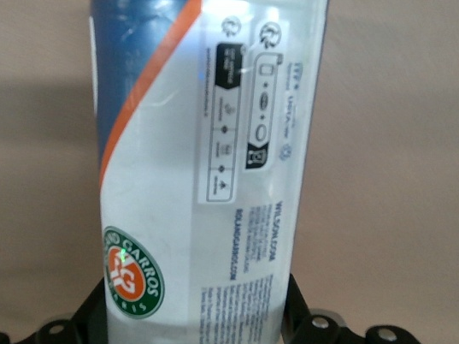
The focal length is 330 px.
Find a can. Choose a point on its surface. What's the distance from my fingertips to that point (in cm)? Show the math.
Where the fingertips would meet: pixel (198, 286), depth ≈ 16.4 cm
Can: pixel (207, 44), depth ≈ 7.3 cm
Forward = object depth − fingertip depth = 7.3 − 16.4 = -9.1 cm
Right of the fingertips ≈ 0.8 cm
Down from the fingertips ≈ -8.7 cm
Total distance = √(forward² + right² + down²) = √((-9.1)² + 0.8² + (-8.7)²) = 12.6 cm
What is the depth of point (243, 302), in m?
0.099
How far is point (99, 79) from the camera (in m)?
0.087
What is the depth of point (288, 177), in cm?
9.4
